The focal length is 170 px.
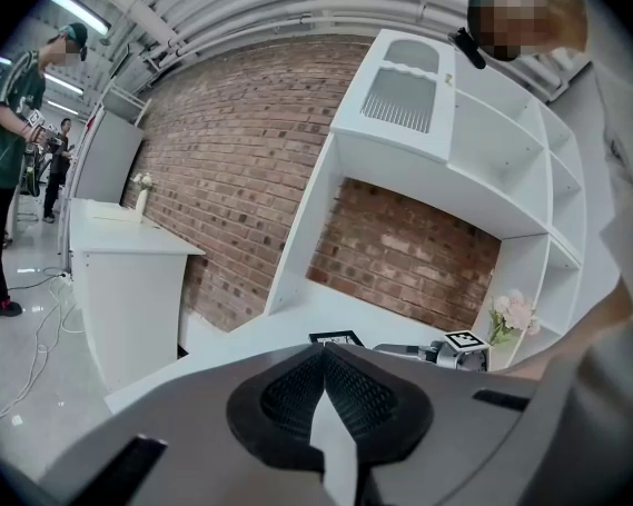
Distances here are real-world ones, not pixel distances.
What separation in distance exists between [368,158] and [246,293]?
754 mm

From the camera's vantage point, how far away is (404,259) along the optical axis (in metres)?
0.620

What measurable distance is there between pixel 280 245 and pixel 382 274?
446 mm

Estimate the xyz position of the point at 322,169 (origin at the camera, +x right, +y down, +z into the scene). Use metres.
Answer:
(0.013, -0.211, 0.400)

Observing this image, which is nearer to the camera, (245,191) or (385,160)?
(385,160)

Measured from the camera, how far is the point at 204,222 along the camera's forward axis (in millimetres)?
850

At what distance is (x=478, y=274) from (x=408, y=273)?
13.02 inches

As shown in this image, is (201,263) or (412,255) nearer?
(412,255)

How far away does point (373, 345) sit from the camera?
0.440m

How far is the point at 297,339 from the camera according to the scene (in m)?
0.361

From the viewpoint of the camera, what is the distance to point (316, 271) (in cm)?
69.8

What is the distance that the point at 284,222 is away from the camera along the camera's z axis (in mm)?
737

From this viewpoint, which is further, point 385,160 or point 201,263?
point 201,263

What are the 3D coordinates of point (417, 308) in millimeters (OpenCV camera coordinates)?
(411, 225, 600)

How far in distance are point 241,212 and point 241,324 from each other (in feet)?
1.833

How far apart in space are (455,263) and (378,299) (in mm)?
359

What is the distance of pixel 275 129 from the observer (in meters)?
0.770

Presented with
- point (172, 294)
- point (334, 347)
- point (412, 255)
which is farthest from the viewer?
point (172, 294)

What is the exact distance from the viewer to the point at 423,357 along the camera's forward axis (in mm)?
211

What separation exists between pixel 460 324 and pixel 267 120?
4.545 ft

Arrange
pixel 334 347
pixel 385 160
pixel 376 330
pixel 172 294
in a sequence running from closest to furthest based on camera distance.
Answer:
pixel 334 347, pixel 385 160, pixel 376 330, pixel 172 294

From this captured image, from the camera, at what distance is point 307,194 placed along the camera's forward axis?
39.2cm

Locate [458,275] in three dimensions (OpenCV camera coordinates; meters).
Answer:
(0.587, 0.088, 0.564)
